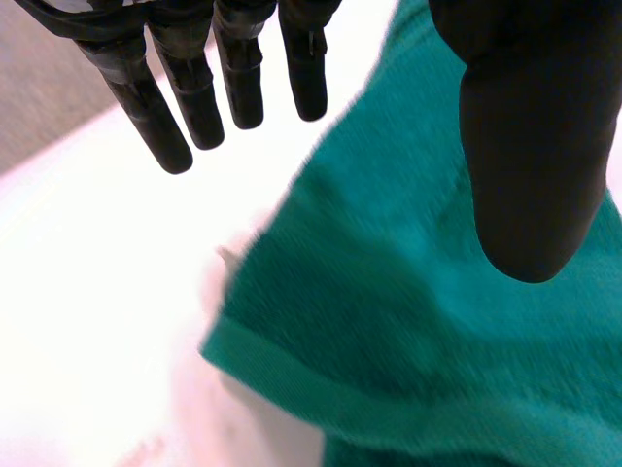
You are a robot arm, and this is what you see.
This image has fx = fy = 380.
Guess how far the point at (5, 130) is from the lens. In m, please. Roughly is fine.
0.55
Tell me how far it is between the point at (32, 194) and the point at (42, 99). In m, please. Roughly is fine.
0.15
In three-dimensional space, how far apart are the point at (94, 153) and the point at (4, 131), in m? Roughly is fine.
0.16
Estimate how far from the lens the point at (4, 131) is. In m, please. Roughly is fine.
0.55
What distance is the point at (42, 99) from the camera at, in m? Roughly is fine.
0.55
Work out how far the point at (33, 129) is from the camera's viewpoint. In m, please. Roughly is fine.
0.56
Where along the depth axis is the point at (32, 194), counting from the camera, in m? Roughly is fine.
0.50
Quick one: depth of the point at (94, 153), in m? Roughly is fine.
0.51
